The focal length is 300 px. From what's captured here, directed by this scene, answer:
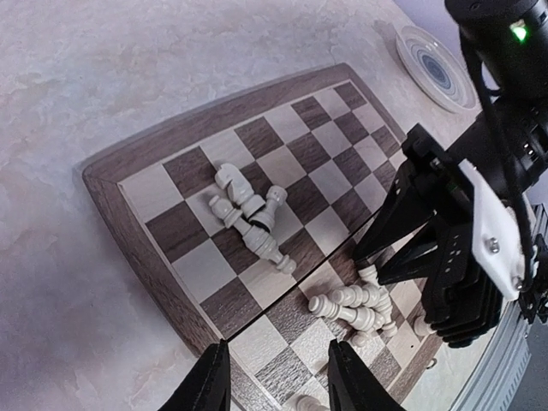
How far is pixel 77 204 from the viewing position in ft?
0.61

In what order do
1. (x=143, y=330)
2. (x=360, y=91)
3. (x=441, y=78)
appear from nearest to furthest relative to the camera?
(x=143, y=330) → (x=360, y=91) → (x=441, y=78)

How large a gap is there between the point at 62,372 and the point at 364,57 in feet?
1.54

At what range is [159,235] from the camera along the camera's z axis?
17.8 centimetres

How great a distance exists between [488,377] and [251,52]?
0.49m

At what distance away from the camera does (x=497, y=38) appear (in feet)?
0.32

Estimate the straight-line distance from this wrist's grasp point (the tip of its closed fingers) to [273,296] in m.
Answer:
0.10

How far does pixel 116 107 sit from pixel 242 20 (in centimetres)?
18.6

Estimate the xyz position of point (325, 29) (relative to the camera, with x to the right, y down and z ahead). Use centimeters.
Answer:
(6.9, -24.1, 36.1)

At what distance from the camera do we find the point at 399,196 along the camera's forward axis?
0.556 ft

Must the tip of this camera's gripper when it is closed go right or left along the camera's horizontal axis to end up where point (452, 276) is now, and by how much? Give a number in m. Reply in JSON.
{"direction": "right", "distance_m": 0.068}

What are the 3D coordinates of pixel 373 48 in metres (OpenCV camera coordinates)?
(0.147, -0.234, 0.392)

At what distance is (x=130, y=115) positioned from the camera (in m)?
0.22

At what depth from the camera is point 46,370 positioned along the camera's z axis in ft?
0.46

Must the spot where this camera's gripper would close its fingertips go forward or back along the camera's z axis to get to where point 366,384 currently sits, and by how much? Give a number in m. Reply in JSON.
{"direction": "back", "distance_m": 0.028}

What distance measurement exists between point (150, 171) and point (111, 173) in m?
0.03

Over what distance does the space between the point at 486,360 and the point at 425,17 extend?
0.67m

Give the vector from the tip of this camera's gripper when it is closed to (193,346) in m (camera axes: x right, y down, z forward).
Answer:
(-0.050, 0.033, 0.069)

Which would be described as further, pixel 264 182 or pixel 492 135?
pixel 264 182

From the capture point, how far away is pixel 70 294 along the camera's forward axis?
164mm

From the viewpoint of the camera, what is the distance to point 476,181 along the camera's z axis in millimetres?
121

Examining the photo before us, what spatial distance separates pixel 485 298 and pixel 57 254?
24.2cm

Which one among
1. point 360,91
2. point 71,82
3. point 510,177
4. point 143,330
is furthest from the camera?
point 360,91

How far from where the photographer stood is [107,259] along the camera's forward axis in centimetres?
18.2

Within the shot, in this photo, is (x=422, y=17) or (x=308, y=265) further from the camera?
(x=422, y=17)

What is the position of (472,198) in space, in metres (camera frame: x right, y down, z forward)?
(0.108, -0.004, 0.142)

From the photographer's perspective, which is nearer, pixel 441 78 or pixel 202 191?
pixel 202 191
